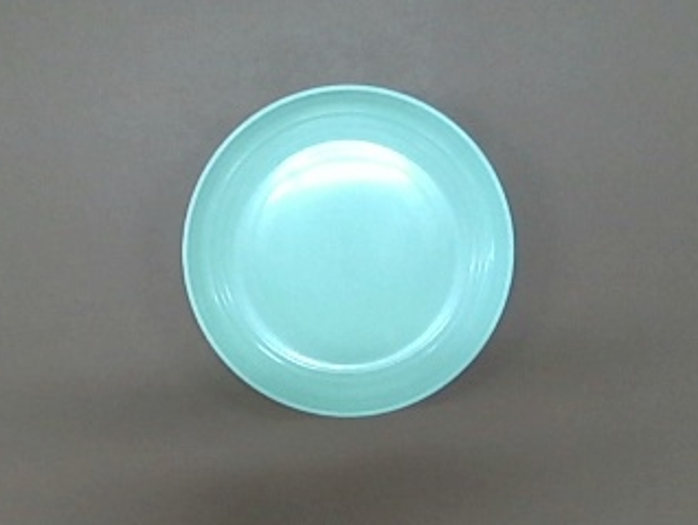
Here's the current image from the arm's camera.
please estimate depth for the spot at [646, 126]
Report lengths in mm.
536
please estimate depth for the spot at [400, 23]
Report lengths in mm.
525
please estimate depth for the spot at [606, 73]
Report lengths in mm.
533
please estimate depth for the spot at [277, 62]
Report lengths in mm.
524
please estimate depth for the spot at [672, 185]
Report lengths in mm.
539
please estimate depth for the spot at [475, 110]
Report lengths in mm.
531
